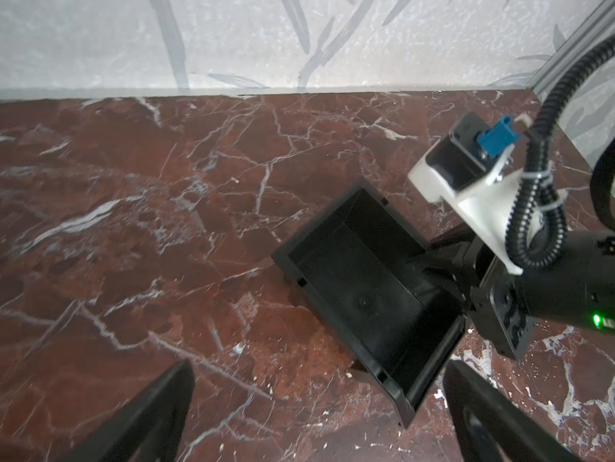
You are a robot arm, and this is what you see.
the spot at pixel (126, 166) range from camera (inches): 14
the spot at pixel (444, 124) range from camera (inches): 19
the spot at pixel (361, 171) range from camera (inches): 16
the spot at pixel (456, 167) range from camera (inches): 6
